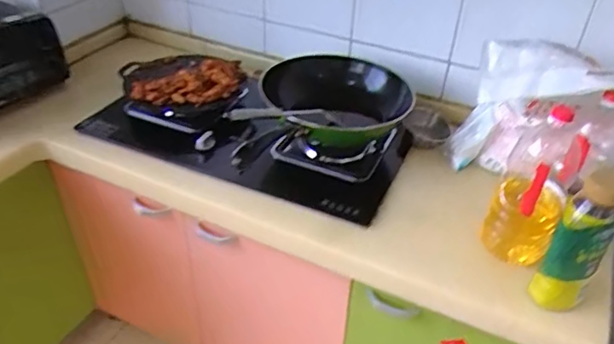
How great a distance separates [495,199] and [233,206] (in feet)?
1.64

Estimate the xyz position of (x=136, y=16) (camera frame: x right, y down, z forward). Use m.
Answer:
(-0.534, -0.489, 1.618)

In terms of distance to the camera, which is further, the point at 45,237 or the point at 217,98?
the point at 45,237

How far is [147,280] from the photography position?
1.37 metres

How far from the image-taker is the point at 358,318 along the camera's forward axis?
111.6 centimetres

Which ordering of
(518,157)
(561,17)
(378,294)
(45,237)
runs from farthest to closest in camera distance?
1. (45,237)
2. (561,17)
3. (378,294)
4. (518,157)

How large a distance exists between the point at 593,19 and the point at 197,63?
882 mm

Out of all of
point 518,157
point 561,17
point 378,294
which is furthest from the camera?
point 561,17

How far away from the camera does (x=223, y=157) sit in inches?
46.26

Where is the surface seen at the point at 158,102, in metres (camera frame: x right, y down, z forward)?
(-0.342, -0.160, 1.186)

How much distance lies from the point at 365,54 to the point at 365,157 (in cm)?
32.3

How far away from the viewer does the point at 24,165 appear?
120.2 centimetres

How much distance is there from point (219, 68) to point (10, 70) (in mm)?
479

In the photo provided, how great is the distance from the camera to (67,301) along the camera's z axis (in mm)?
1354

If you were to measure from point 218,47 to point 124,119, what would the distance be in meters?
0.37

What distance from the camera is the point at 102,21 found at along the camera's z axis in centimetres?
170.6

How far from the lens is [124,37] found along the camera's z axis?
159.1 centimetres

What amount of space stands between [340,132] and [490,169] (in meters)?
0.37

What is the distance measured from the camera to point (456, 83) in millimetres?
1270

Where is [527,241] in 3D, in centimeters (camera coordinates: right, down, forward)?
(39.0, 12.3, 91.3)

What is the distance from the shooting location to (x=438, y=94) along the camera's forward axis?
1311 mm

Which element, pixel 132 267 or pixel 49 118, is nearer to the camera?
pixel 49 118

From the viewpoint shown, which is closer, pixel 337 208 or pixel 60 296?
pixel 337 208
